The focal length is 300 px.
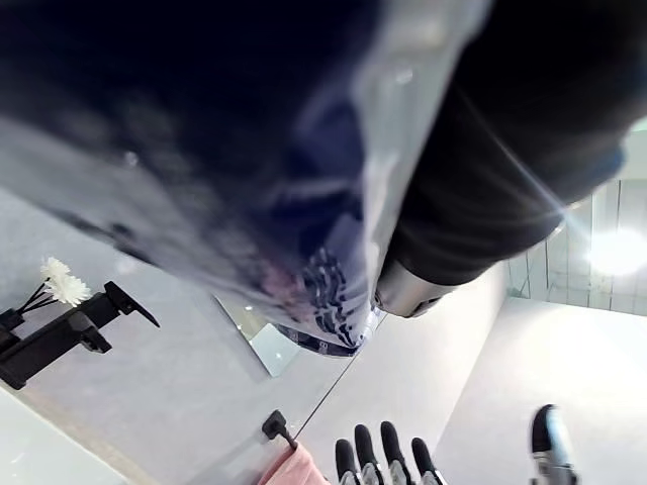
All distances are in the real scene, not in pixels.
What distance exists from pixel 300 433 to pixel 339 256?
0.822 meters

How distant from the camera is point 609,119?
6.1cm

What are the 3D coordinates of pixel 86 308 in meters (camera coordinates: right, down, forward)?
(-0.331, 0.079, 0.410)

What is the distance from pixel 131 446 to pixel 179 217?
0.601 m

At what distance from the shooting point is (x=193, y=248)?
103mm

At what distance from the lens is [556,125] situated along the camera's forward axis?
0.062 metres

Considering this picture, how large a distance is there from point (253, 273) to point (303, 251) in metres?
0.041

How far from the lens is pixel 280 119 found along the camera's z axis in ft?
0.228

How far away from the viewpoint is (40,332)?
1.211 feet

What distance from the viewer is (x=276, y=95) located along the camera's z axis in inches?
2.58

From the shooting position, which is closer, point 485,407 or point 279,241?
point 279,241

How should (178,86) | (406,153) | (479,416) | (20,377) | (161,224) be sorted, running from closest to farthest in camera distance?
(178,86)
(406,153)
(161,224)
(20,377)
(479,416)

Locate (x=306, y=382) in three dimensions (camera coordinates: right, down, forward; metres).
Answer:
(-0.065, 0.342, 0.789)

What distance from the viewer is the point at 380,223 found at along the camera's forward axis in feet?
0.261

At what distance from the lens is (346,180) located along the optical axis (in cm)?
6.5

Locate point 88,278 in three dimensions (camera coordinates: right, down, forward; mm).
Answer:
(-359, 41, 449)

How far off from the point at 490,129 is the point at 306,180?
4.4 cm

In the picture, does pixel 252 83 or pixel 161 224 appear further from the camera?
pixel 161 224

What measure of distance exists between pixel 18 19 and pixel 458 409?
5.307ft

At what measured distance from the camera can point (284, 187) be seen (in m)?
0.082

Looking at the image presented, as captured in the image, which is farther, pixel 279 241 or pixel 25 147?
pixel 279 241

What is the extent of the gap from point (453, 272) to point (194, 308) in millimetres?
559

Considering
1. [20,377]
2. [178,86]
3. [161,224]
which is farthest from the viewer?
[20,377]
